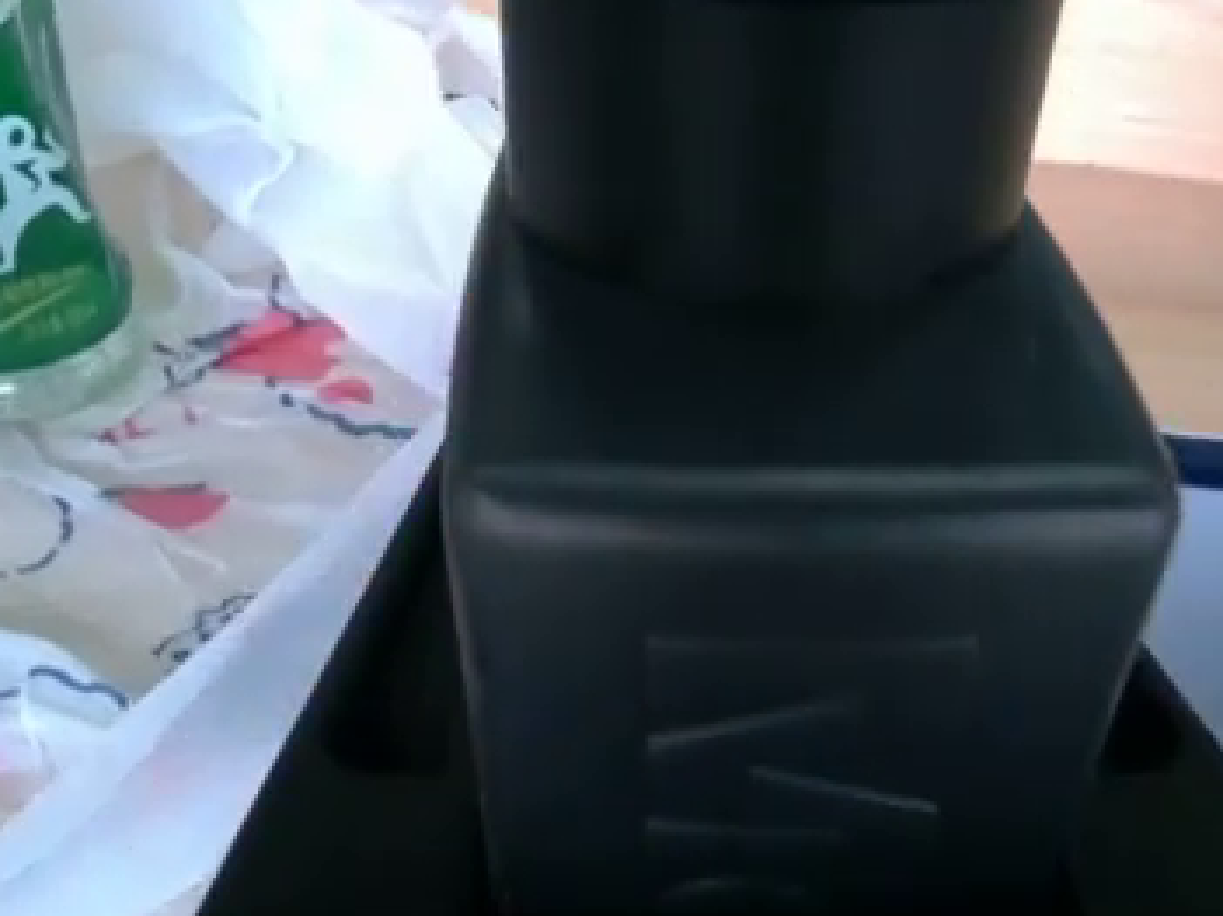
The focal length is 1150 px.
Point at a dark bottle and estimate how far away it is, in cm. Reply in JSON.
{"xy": [810, 478], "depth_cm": 5.6}
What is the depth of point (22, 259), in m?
0.291
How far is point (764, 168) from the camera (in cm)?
6.2
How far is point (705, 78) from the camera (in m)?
0.061
